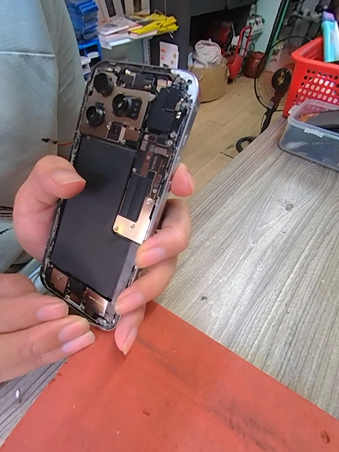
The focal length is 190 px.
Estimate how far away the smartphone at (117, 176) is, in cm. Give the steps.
Edge pixels: (153, 65), (71, 310)
Actual span parallel to the image plane ≈ 16.6 cm
Span in pixels = √((153 − 71)² + (310 − 65)²) = 258 px
Depth = focal length × actual span ÷ span in pixels = 190 × 16.6 ÷ 258 = 12.2 cm
